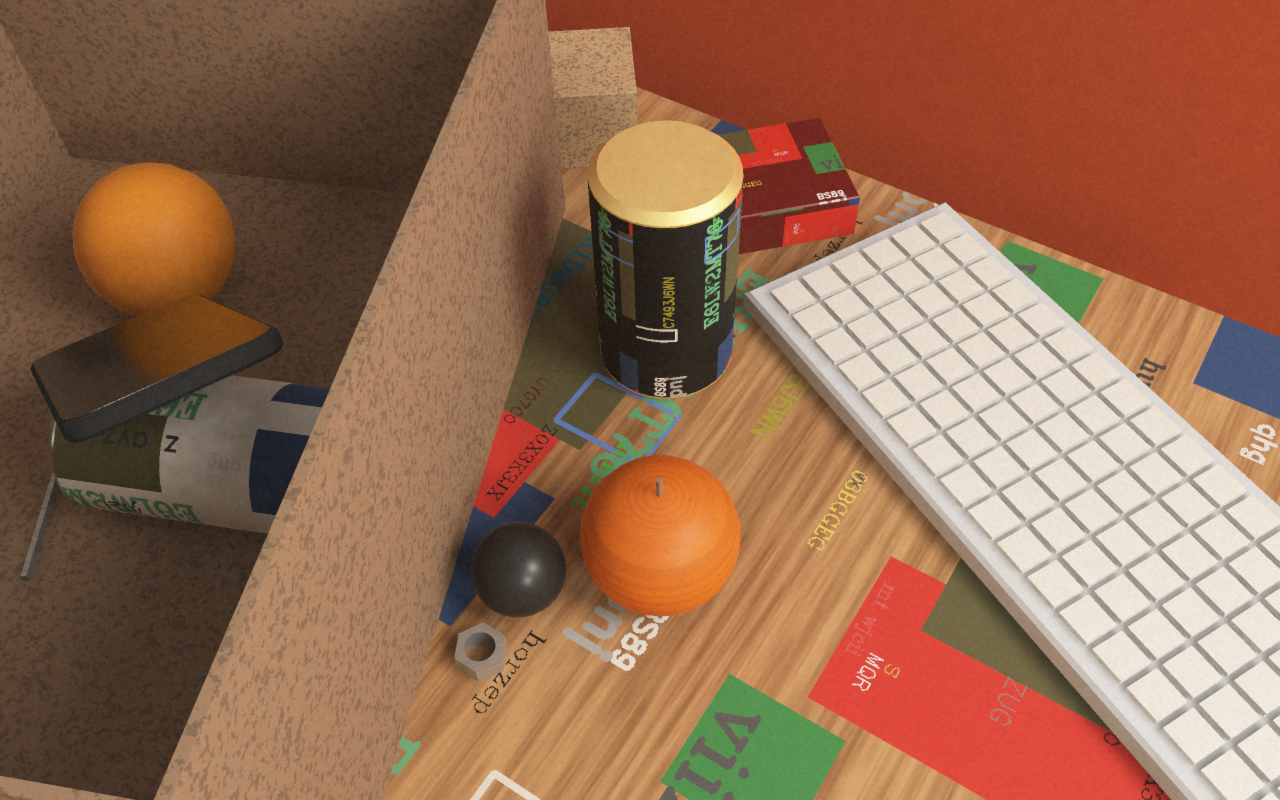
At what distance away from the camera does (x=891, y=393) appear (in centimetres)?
54.7

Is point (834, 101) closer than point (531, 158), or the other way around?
point (531, 158)

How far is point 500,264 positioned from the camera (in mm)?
528

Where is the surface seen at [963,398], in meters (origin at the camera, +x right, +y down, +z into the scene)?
(0.151, -0.001, 0.544)

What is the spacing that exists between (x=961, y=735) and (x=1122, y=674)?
2.65 inches

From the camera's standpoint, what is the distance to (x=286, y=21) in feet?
1.903

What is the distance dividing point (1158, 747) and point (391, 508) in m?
0.302

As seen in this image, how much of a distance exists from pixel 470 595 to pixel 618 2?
0.707 metres

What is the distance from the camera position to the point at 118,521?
529 millimetres

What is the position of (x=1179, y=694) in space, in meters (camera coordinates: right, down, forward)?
(0.210, 0.114, 0.453)

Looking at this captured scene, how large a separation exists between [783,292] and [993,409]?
0.389 feet

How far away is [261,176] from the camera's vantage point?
0.670m

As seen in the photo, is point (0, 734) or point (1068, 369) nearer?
point (0, 734)

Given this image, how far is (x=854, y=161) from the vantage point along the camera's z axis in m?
1.026

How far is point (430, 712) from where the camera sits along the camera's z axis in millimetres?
473

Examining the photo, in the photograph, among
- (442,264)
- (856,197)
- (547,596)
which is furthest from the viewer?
(856,197)

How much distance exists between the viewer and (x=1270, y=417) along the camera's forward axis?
55.5 cm

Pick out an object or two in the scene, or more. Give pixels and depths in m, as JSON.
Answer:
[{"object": "can", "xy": [665, 255], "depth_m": 0.487}, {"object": "box", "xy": [792, 186], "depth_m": 0.620}]
